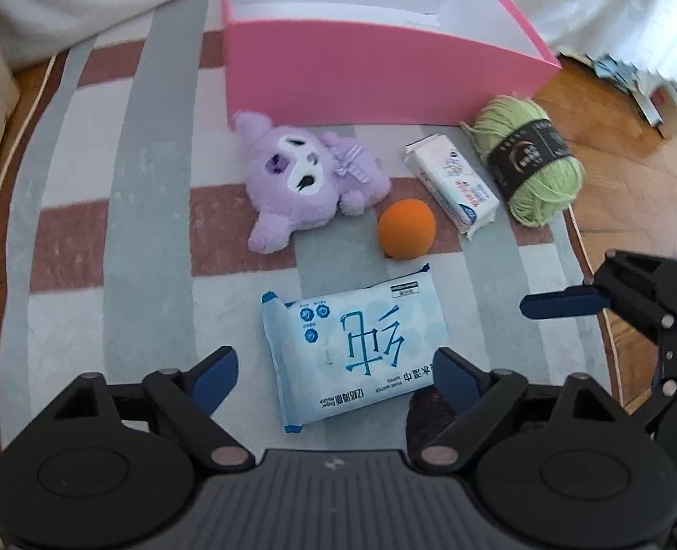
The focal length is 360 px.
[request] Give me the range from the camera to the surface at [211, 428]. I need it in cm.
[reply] 6.9 cm, roughly.
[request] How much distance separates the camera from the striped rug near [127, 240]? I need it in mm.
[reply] Around 218 mm.
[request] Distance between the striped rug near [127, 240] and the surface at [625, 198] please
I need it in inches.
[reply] Straight line: 24.0 in.
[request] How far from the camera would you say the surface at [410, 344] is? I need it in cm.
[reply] Around 22.3 cm.
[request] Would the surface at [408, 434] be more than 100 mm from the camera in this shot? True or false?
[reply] True
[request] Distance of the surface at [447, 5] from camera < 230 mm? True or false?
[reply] False
